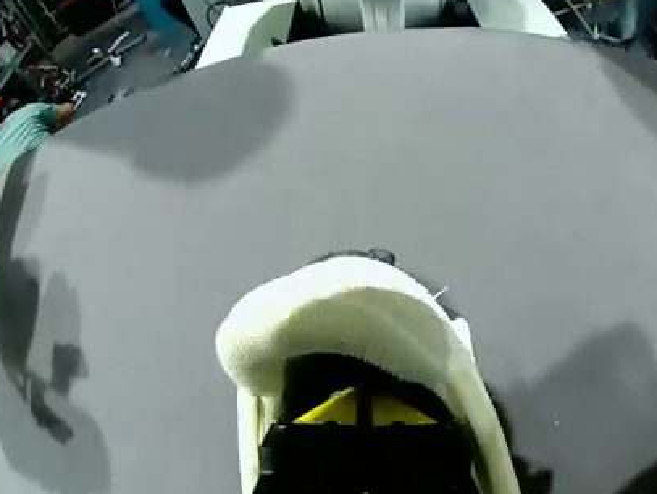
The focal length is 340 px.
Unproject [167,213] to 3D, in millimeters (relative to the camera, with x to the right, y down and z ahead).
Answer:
(-118, -25, 228)

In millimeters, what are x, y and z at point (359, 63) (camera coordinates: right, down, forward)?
(20, -146, 245)

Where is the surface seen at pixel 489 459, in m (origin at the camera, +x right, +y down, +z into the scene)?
(0.038, 0.052, 0.065)

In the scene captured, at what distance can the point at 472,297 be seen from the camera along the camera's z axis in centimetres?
16.4

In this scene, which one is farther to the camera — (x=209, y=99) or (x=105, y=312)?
(x=209, y=99)

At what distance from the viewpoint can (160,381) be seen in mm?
183

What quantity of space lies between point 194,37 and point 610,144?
222.3 cm

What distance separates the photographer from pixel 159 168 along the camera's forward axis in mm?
247

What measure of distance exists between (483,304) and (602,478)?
0.129 m

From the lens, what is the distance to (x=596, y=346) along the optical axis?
0.137 meters

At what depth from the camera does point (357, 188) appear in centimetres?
20.1

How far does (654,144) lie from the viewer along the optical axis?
0.551 ft

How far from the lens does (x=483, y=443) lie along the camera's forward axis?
0.215ft

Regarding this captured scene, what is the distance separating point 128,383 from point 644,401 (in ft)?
1.059

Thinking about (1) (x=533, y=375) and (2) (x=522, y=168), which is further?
(2) (x=522, y=168)

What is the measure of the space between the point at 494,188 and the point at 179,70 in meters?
1.457

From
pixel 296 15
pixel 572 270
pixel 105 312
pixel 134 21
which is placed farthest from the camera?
pixel 134 21

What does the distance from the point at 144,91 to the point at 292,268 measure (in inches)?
10.92

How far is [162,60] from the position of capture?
1703mm

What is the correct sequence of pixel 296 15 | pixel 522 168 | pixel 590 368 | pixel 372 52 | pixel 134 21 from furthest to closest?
pixel 134 21, pixel 296 15, pixel 372 52, pixel 522 168, pixel 590 368

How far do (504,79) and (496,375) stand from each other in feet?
0.693

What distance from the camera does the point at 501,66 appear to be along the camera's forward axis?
0.719 ft

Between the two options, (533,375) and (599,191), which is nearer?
(533,375)
